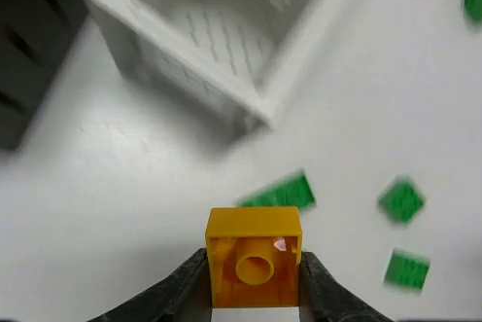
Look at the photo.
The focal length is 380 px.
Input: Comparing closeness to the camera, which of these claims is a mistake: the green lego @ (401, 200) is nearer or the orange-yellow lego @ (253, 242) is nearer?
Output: the green lego is nearer
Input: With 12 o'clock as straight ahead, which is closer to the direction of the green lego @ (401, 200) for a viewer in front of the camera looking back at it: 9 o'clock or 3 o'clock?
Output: 9 o'clock
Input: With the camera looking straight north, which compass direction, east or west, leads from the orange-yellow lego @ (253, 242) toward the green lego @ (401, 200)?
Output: east
